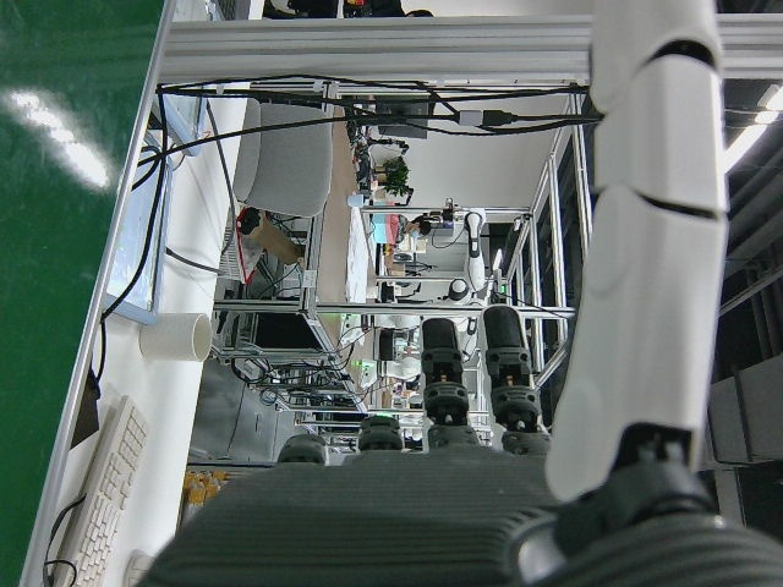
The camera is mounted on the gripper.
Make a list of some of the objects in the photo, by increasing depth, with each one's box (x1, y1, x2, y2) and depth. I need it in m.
white keyboard: [55, 396, 148, 587]; 0.777 m
computer monitor: [152, 94, 207, 157]; 0.923 m
white paper roll: [139, 313, 212, 362]; 0.963 m
gray chair: [234, 99, 333, 216]; 1.912 m

